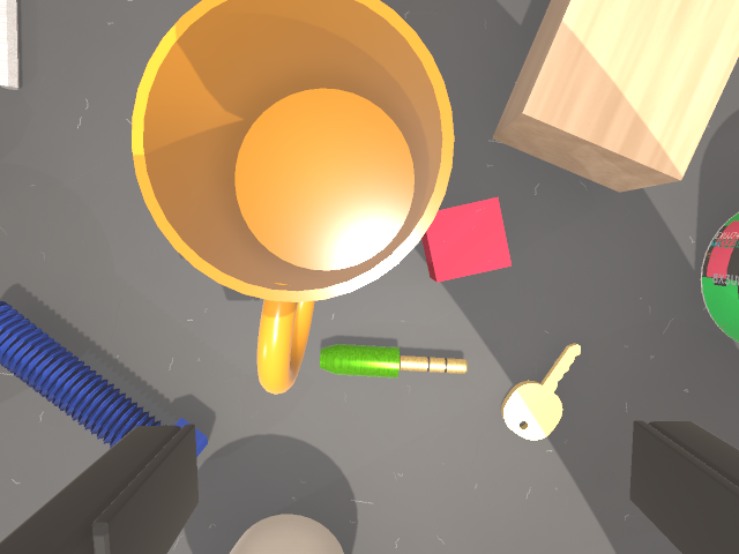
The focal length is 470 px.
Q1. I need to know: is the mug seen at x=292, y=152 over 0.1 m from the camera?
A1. Yep

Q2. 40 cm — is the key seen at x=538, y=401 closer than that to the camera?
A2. Yep

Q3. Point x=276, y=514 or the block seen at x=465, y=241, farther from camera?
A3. Point x=276, y=514

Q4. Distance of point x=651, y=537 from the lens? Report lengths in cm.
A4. 21.7 cm

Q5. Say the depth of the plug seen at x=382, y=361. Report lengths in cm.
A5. 19.8 cm

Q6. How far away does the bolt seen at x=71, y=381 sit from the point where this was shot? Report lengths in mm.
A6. 191 mm

